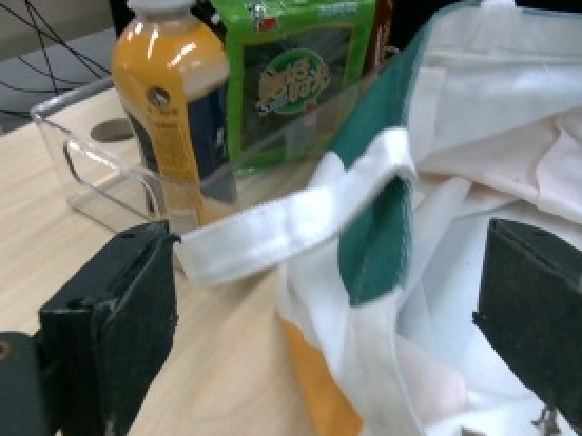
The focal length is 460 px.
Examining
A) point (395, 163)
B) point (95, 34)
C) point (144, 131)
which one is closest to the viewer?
point (395, 163)

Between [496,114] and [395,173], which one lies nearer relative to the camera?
[395,173]

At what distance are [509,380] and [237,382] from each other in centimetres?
14.0

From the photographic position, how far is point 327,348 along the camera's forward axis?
6.39 inches

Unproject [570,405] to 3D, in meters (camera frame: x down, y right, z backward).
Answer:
(0.031, 0.046, -0.074)

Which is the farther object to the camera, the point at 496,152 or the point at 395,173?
the point at 496,152

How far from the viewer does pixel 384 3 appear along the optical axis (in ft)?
1.120

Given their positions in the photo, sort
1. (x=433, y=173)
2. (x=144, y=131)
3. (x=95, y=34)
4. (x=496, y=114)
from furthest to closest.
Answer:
(x=95, y=34) > (x=433, y=173) > (x=496, y=114) > (x=144, y=131)

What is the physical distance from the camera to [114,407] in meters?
0.070

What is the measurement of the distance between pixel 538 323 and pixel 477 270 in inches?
8.82

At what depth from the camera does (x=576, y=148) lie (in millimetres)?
324

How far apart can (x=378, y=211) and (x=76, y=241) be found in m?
0.234

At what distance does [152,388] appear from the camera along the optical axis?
23.3 centimetres

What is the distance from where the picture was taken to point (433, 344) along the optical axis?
24.8 centimetres

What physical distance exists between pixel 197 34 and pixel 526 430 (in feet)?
0.708

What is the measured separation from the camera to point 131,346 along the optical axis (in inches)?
2.96

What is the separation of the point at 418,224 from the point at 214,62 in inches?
6.81

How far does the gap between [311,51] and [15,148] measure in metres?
0.287

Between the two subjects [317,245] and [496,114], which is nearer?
[317,245]

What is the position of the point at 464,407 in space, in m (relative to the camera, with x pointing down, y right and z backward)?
(0.074, 0.068, -0.178)

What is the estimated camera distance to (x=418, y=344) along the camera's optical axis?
0.247 metres

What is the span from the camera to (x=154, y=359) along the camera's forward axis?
0.086m

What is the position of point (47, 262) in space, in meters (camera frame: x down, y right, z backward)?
(0.029, -0.160, -0.301)
